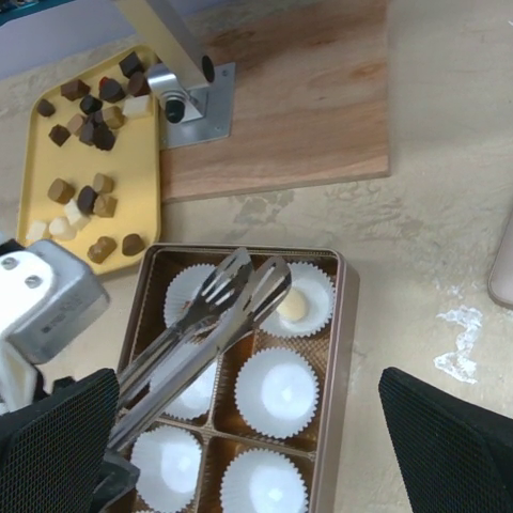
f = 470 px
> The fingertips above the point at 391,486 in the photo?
yes
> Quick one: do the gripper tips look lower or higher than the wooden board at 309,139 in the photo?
lower
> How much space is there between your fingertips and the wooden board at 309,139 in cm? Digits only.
36.4
